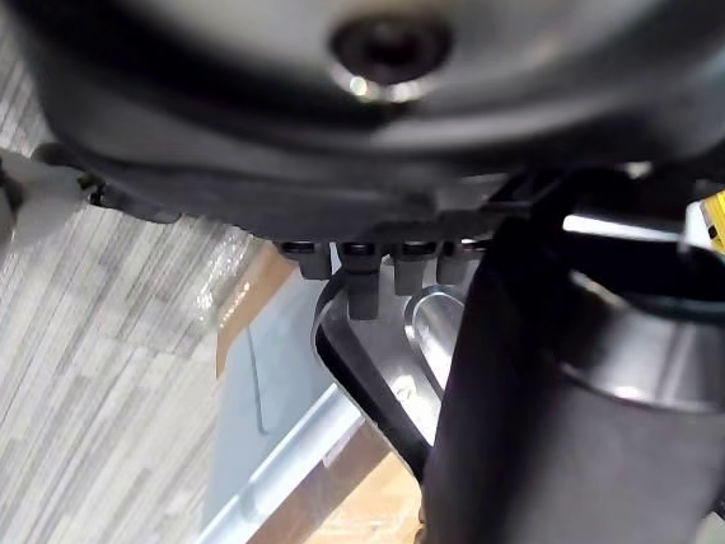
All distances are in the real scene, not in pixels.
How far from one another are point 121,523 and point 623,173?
5.097 ft

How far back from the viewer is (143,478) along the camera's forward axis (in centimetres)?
108.2

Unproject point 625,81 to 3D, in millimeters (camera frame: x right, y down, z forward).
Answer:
(28, -20, 42)

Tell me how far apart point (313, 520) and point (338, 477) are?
0.142 ft

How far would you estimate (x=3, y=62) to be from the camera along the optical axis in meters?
0.590

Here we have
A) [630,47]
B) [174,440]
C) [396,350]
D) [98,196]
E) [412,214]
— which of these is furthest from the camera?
[174,440]

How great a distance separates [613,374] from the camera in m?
0.038

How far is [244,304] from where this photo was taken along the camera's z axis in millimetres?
691

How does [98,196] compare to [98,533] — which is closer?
[98,196]

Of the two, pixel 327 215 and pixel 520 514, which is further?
pixel 327 215

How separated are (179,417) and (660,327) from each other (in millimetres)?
1148

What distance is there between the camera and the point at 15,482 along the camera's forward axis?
3.154 ft

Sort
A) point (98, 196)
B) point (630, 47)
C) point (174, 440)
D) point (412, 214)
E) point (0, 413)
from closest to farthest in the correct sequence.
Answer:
point (630, 47), point (412, 214), point (98, 196), point (0, 413), point (174, 440)

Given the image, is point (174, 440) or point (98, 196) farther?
point (174, 440)

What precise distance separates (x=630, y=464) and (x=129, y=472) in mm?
1323

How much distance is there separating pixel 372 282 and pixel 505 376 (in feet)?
0.328

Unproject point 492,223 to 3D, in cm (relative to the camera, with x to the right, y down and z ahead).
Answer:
(2.4, -0.9, 7.1)

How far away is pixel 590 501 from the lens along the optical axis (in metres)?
0.042

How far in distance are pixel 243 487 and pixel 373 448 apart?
106 mm

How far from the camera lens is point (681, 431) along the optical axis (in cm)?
3.8

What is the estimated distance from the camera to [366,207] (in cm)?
6.3

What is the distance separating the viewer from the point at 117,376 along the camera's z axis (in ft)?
2.912

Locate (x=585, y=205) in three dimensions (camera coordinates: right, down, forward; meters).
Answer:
(0.029, -0.009, 0.050)
